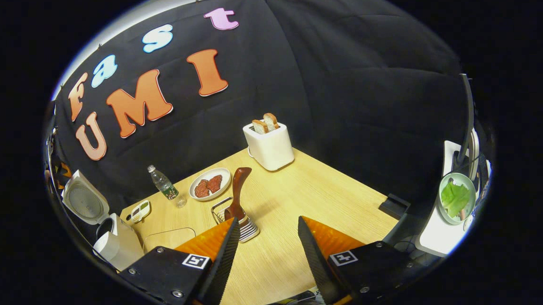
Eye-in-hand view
(1) How far would I have to move to get from the counter @ (301,201) to the wooden spoon @ (238,192) in a straight line? Measure in cm.
Solution: 19.7 cm
(2) In this image, is the surface at (238,262) over 60 cm away from the camera?
Solution: No
(3) What's the camera depth reading for the surface at (280,142)? Measure in cm.
Solution: 50.5 cm
(4) Range to the small bottle @ (163,184)? Measure in cm.
Solution: 45.8 cm
